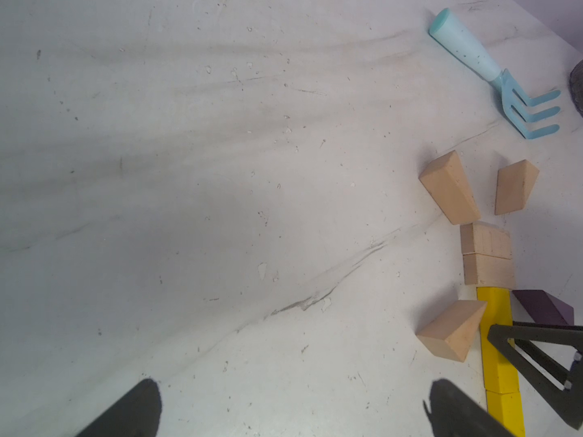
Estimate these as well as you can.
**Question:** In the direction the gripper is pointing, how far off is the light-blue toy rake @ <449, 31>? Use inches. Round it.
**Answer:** 12in

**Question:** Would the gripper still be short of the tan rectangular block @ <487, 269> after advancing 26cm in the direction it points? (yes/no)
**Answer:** No

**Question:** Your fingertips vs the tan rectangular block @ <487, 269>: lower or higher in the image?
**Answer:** Lower

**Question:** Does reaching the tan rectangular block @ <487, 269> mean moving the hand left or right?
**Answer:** Right

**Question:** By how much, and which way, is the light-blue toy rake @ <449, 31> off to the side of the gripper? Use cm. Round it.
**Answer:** 17cm to the right

